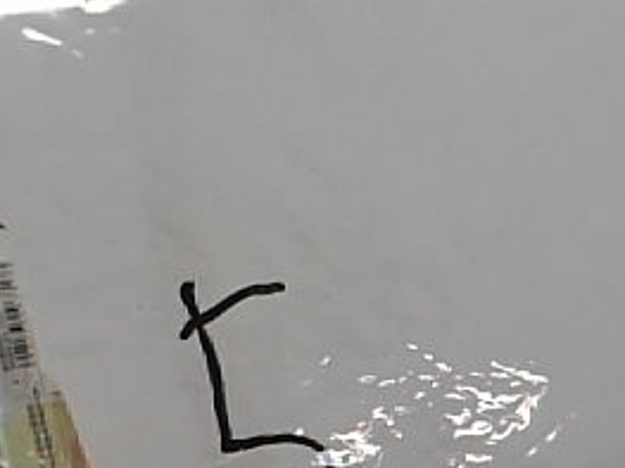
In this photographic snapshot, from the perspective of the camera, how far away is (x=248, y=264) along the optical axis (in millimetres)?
332

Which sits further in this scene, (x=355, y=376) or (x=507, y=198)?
(x=507, y=198)

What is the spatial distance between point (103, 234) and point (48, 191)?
0.72 inches

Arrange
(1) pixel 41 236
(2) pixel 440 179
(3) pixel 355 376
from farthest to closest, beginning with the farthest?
(2) pixel 440 179
(3) pixel 355 376
(1) pixel 41 236

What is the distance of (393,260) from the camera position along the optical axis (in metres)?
0.362

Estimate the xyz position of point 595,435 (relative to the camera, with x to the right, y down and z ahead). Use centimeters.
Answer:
(9.3, 6.7, 39.2)

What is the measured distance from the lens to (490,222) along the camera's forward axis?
39.0cm

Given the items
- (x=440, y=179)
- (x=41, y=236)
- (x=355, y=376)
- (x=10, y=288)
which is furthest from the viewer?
(x=440, y=179)

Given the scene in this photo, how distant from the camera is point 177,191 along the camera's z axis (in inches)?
12.80

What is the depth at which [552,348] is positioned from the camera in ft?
1.283

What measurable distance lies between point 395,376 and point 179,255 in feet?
0.258

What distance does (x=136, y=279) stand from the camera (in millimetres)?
311

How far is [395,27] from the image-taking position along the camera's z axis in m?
0.386

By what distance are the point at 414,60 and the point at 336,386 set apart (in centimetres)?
11.5

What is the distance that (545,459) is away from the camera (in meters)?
0.378

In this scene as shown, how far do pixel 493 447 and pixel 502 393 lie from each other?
0.018m

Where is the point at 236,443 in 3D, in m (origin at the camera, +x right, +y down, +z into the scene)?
(-0.021, 0.057, 0.316)

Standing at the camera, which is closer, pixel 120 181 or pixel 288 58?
pixel 120 181

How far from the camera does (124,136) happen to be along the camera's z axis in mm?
319

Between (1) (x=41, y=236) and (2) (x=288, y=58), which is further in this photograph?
(2) (x=288, y=58)

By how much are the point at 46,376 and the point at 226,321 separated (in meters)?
0.064

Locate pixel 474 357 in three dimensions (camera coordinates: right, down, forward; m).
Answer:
(0.051, 0.039, 0.371)

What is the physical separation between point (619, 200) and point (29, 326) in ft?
0.771
